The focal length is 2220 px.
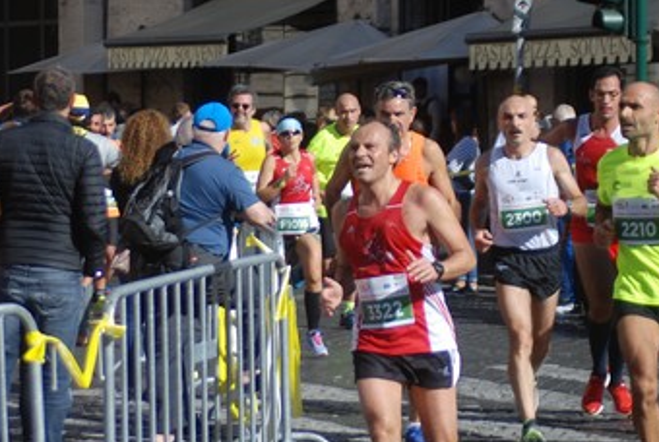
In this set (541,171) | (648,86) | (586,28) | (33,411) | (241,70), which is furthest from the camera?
(241,70)

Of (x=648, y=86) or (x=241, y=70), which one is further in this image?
(x=241, y=70)

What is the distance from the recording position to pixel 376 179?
860 centimetres

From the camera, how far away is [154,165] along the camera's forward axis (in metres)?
11.1

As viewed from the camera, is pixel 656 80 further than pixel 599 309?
Yes

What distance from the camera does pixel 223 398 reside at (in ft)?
29.6

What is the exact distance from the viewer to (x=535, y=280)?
36.1ft

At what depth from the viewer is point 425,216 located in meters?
8.64

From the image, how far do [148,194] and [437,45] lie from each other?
500 inches

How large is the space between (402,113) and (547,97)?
12.0 m

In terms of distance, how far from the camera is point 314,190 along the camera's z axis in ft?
51.1

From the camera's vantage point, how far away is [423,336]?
28.0 feet

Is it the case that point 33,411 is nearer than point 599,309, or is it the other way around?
point 33,411

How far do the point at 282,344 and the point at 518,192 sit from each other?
81.6 inches

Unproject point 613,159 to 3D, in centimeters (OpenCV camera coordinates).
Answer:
(120, -26, 938)

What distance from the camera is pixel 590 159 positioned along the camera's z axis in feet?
38.3

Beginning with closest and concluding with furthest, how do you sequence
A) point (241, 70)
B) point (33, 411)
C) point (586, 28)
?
1. point (33, 411)
2. point (586, 28)
3. point (241, 70)

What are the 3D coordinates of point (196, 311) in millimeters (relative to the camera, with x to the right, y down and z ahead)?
(-535, 363, 8923)

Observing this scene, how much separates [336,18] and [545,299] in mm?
15542

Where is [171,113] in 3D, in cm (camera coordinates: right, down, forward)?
(-193, -131, 2701)

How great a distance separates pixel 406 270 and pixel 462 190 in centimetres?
1213

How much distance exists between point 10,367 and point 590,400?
10.6 ft

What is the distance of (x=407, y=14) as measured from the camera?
83.0ft
